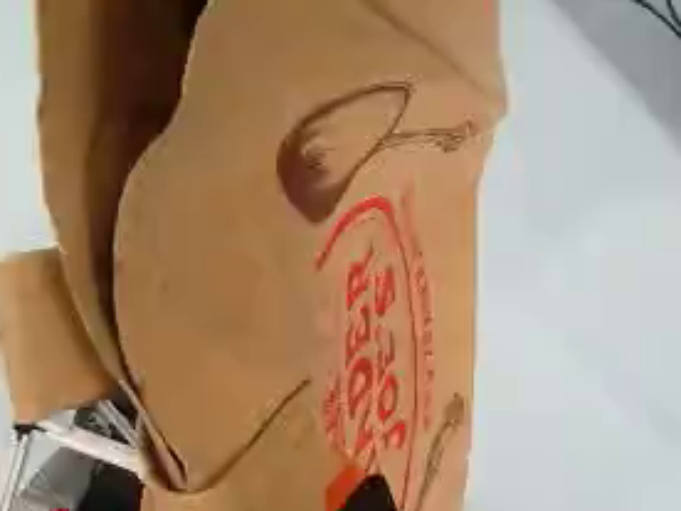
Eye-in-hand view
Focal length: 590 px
Seen from the camera, of pixel (x=669, y=3) and pixel (x=109, y=475) the further one is pixel (x=669, y=3).
The range from the camera to pixel (x=546, y=396) is 1.26m.
From pixel (x=669, y=3) to pixel (x=566, y=465) it is 0.92m.
Measured in 3D, the distance from pixel (x=534, y=376) to pixel (x=109, y=475) is 0.88m.
